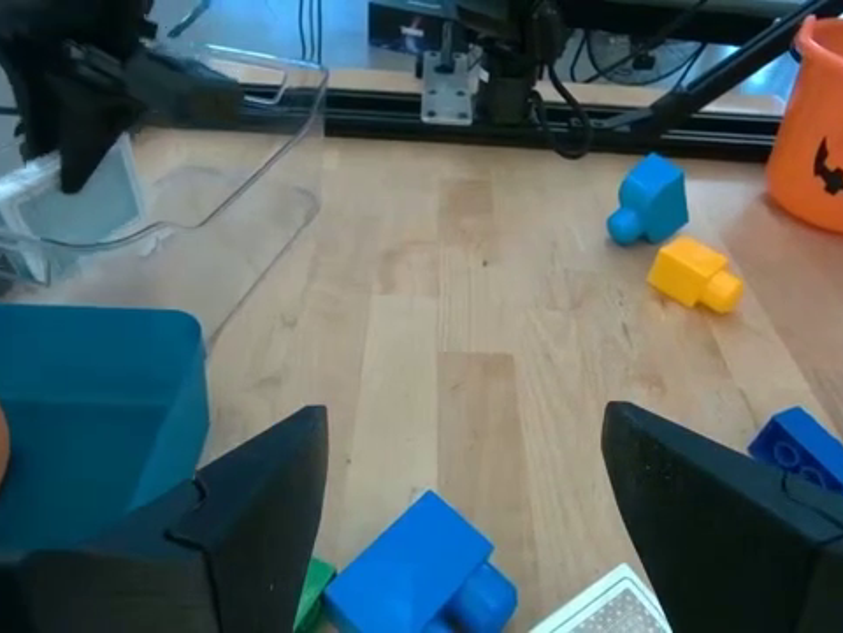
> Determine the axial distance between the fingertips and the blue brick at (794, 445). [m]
about 0.153 m
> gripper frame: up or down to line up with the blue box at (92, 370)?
down
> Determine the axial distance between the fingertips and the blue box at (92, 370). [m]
about 0.182 m
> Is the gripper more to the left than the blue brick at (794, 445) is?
yes
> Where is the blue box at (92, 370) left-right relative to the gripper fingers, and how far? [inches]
left 7.2 in
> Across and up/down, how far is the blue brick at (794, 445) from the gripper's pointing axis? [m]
right 0.186 m; down 0.102 m
